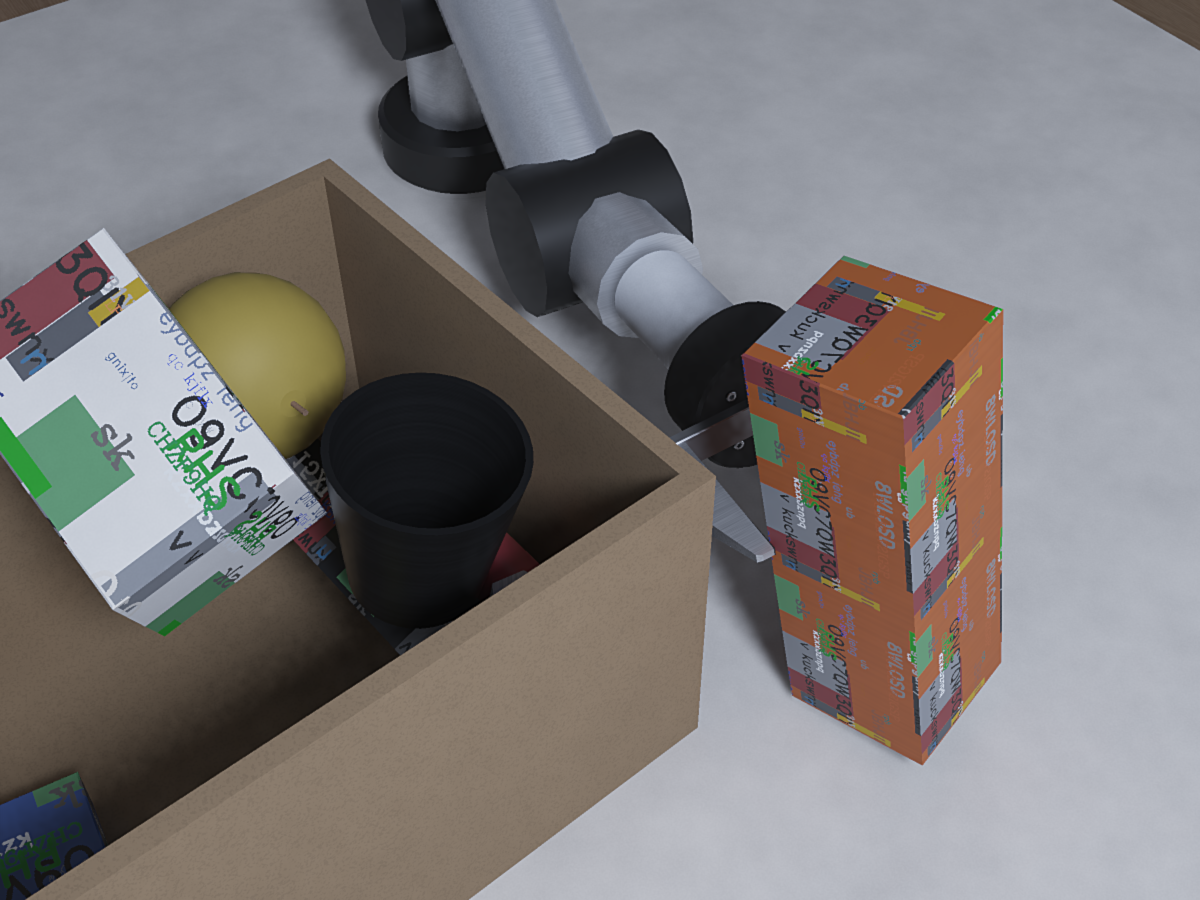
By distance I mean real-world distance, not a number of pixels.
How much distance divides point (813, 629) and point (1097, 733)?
0.149 metres

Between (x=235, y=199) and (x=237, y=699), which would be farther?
(x=235, y=199)

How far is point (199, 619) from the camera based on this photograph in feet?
2.438

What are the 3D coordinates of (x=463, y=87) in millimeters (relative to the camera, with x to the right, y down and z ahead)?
(-82, -219, 937)

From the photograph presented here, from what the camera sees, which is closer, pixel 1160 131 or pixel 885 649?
pixel 885 649

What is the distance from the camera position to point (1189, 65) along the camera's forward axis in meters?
1.065

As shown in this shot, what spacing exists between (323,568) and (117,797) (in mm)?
139

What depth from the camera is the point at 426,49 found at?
905 millimetres

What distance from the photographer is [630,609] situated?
59.5 centimetres

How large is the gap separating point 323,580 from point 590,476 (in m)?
0.184

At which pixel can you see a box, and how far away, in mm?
[137, 441], 553 mm

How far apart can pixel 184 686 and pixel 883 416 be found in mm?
362

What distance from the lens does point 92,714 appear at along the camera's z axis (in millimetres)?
707

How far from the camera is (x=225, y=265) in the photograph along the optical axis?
0.698 m

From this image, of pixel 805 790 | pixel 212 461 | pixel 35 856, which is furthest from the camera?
pixel 805 790

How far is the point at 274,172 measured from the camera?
3.243 feet

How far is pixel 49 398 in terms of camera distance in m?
0.558

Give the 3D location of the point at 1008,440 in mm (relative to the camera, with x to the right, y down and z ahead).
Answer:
(217, -5, 824)
